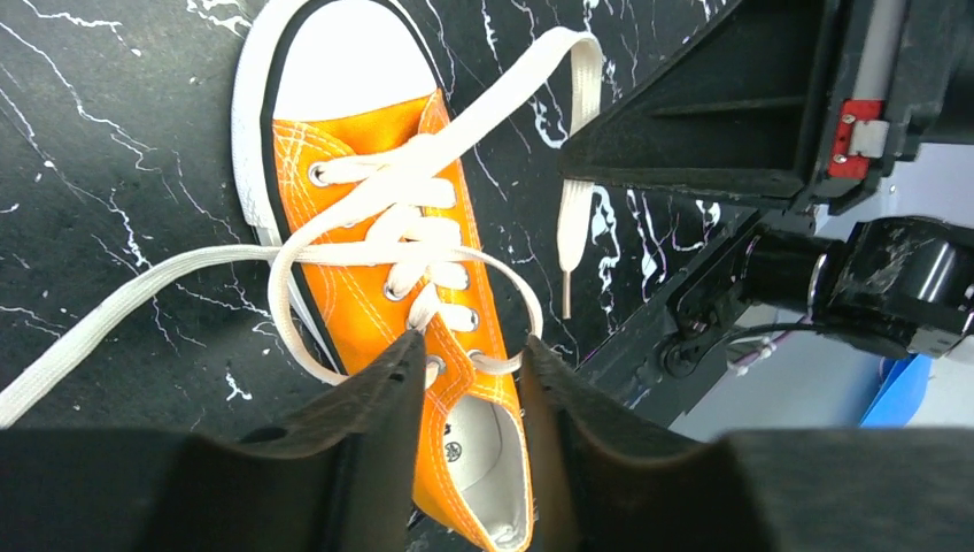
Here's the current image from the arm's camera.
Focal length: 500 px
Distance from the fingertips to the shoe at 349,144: 8.3 cm.
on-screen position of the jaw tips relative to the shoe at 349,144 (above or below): Below.
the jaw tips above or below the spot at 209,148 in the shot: Below.
